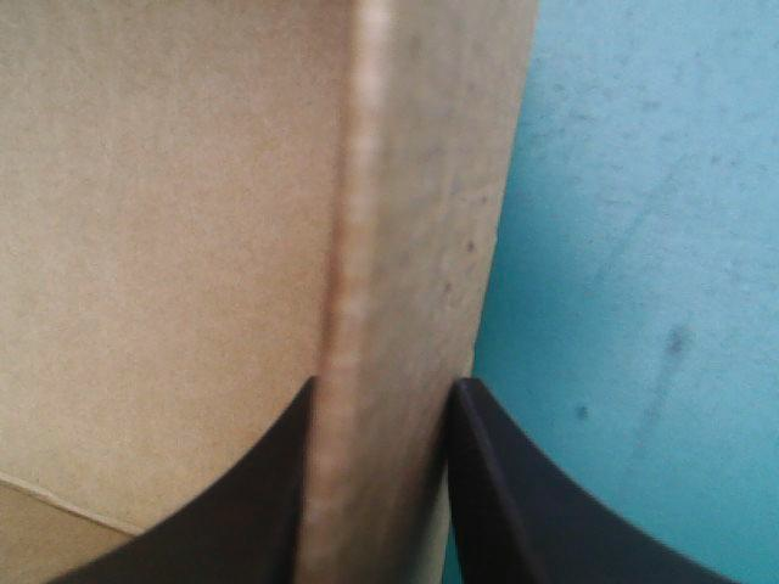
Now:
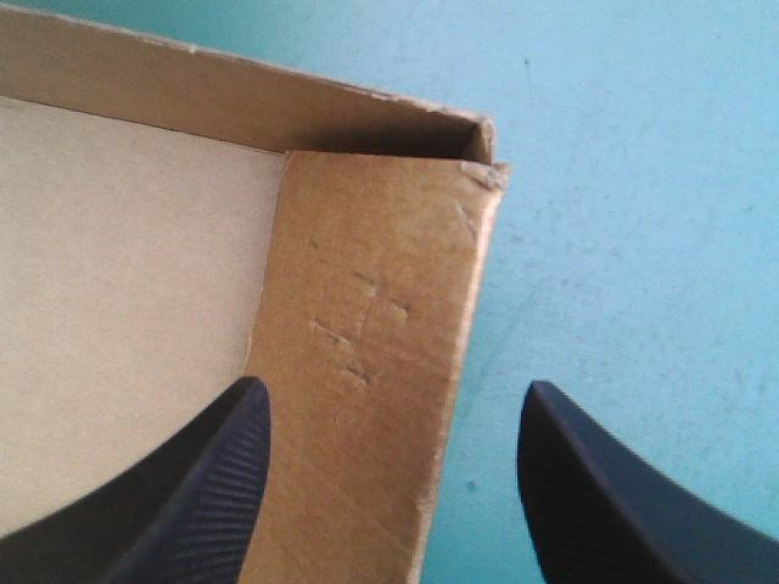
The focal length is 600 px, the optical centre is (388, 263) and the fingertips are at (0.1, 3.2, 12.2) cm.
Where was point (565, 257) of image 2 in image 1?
[719, 125]
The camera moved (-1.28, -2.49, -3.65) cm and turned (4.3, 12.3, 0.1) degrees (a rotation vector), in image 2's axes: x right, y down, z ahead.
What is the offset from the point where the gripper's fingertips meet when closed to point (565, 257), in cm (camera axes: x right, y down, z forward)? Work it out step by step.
Same point in image 1: (719, 125)
Lens distortion: small
Without the rotation = (719, 125) rotated by (-4.3, -12.3, -0.1) degrees = (563, 181)
Parallax in y = 181 - 257 = -76 px
Pixels from centre = 181 - 263 = -82 px
Depth = (focal length * move down - pixels from centre * move ahead) / parallax = (600 * (-2.49) - (-82) * (-3.65)) / (-76) = (-1494 - 299.3) / (-76) = -1793.3 / (-76) = 23.6 cm
Right of the camera = (x - centre x) * depth / focal length = (565 - 388) * 23.6 / 600 = 7.0 cm
Down from the camera = (y - centre y) * depth / focal length = (257 - 263) * 23.6 / 600 = -0.2 cm
From the fingertips = (right, down, depth) - fingertips = (7.0, -0.2, 23.6) - (0.1, 3.2, 12.2) = (6.9, -3.4, 11.4) cm
Would closing now pinch that exact spot? no
